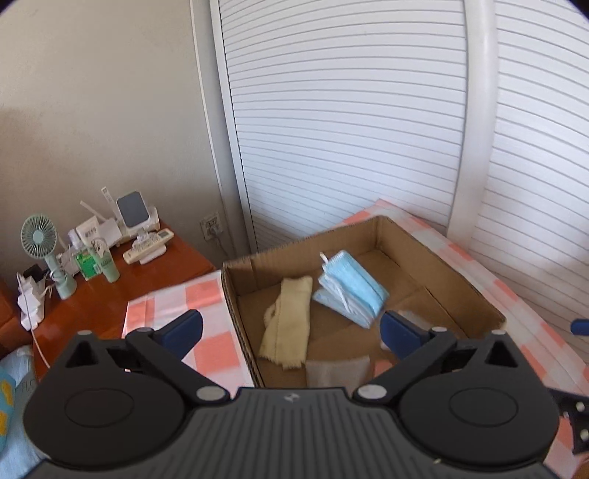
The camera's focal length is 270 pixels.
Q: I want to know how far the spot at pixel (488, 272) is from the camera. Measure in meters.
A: It's roughly 0.366 meters from the lens.
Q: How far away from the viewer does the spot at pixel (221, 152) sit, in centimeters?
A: It's roughly 91.2 centimeters from the lens.
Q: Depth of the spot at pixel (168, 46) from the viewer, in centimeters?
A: Maybe 61.8 centimeters.
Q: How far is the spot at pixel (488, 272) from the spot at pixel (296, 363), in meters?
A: Somewhere around 0.343 meters.
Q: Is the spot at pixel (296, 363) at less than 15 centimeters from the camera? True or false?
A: false
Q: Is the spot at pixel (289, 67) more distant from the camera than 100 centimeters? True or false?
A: false
